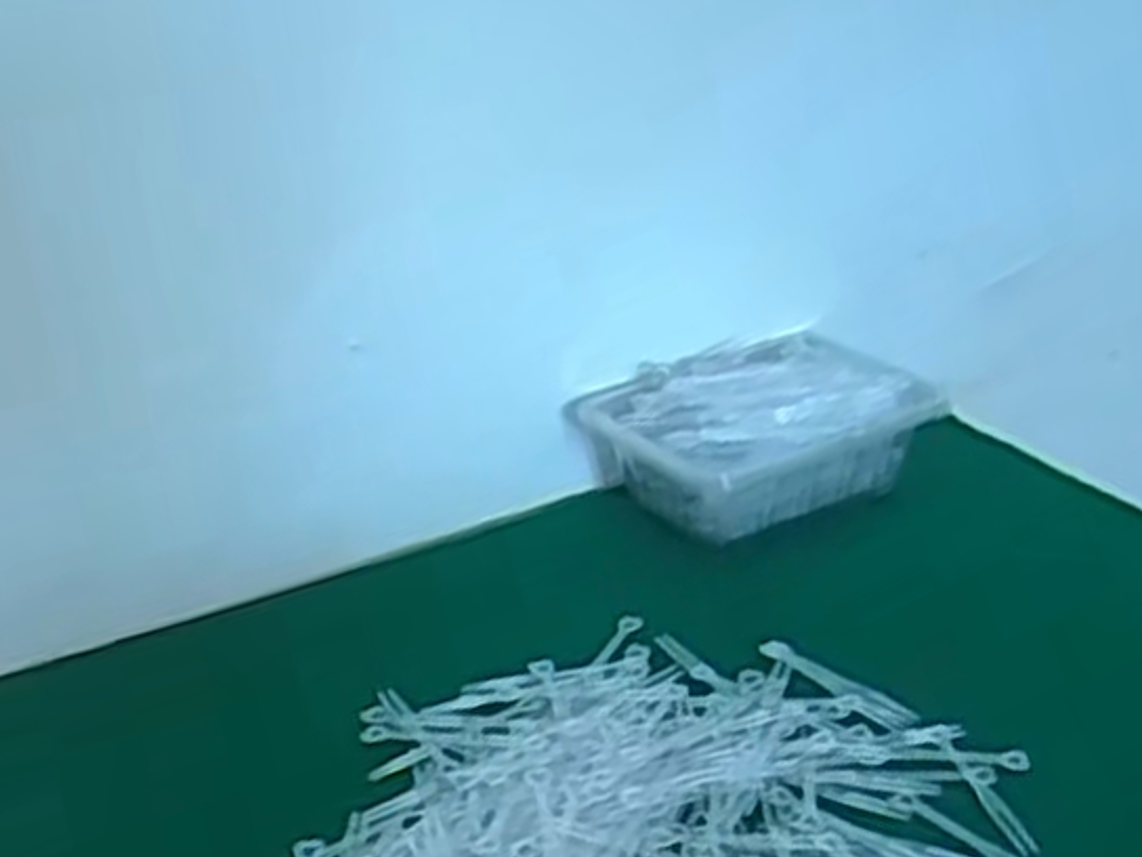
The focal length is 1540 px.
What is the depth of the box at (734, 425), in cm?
85.3
